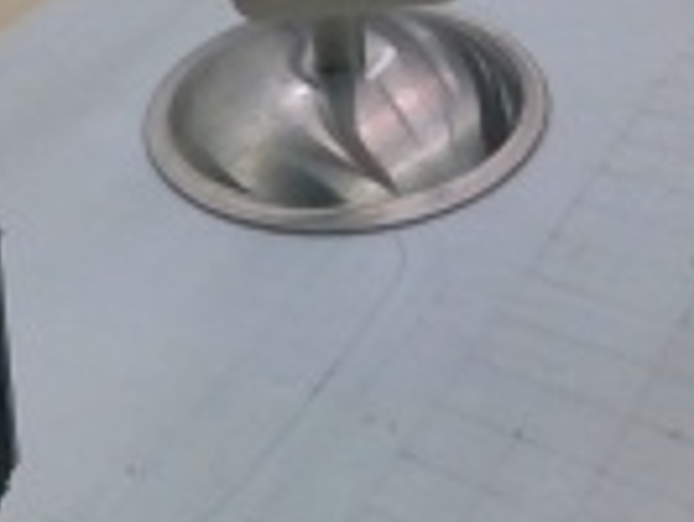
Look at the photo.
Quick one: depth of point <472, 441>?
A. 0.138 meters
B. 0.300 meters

B. 0.300 meters

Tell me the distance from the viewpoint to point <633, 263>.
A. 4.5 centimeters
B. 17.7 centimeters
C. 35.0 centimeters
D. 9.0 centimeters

C. 35.0 centimeters

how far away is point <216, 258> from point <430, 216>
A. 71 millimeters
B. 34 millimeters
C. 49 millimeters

A. 71 millimeters

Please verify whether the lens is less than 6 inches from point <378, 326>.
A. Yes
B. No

B. No

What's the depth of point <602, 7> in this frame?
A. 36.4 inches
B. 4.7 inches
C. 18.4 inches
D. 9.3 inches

C. 18.4 inches

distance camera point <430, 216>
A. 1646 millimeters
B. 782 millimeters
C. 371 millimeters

C. 371 millimeters

